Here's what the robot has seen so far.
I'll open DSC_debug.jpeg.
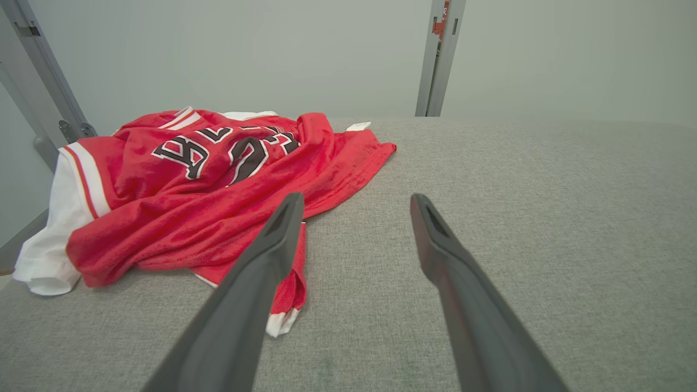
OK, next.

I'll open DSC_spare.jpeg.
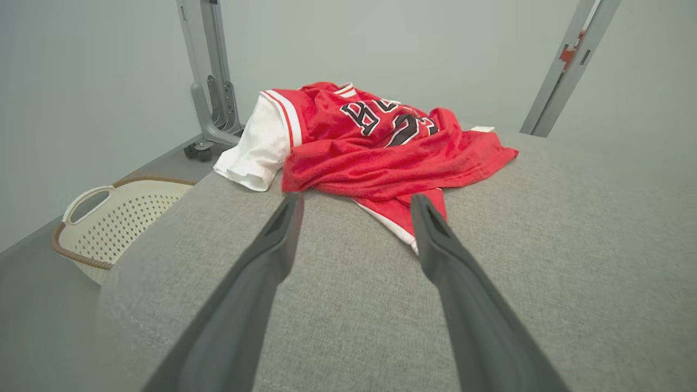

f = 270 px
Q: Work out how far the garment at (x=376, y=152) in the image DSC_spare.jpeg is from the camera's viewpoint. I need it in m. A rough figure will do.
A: 0.29 meters
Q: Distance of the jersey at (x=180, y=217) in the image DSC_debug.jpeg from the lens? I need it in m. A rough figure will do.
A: 0.21 meters
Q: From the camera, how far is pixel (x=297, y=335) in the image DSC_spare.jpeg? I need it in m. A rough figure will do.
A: 0.19 meters
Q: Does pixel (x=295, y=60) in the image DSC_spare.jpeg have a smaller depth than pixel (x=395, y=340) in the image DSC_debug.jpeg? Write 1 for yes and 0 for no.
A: 0
